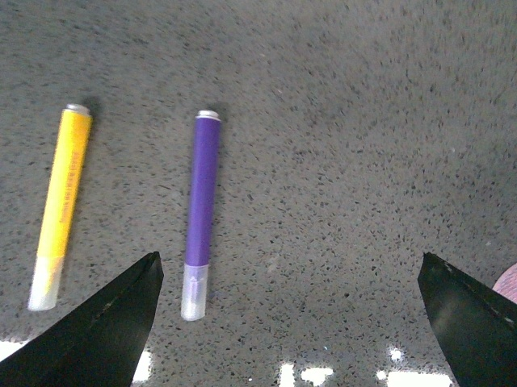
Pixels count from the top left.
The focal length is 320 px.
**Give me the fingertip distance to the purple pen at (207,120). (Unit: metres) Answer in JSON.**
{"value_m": 0.130}

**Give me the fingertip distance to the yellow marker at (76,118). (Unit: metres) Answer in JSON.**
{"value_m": 0.173}

